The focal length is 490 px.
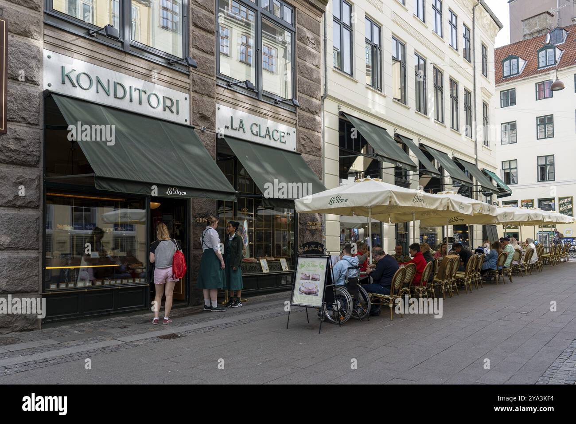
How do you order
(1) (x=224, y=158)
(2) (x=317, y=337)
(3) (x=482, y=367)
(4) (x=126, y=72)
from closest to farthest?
(3) (x=482, y=367) → (2) (x=317, y=337) → (4) (x=126, y=72) → (1) (x=224, y=158)

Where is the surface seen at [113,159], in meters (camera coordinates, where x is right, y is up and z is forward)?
(-2.81, 0.84, 7.98)

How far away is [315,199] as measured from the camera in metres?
9.78

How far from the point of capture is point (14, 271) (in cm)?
746

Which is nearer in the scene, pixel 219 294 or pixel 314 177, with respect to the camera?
pixel 219 294

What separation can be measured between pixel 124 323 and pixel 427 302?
6.16m

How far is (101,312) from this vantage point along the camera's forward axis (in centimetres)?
874

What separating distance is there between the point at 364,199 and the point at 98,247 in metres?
4.99

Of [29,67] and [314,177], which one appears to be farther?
[314,177]

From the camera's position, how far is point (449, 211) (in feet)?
41.2

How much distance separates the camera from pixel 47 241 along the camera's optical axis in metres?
8.20

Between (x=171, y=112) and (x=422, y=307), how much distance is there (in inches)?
257

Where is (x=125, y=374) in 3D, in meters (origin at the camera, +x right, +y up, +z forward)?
(-1.79, -1.79, 5.46)

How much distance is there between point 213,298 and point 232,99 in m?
4.87

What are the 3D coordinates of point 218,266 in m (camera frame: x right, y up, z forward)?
(-1.37, -1.08, 9.76)

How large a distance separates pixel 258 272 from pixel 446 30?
1783 centimetres

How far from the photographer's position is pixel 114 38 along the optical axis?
9.20 meters

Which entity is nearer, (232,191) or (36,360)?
(36,360)

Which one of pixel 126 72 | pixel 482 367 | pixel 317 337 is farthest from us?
pixel 126 72

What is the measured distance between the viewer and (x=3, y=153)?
743 centimetres

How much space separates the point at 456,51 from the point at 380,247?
19.1m

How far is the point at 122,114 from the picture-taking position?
917 centimetres

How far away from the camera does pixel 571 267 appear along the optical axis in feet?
71.2
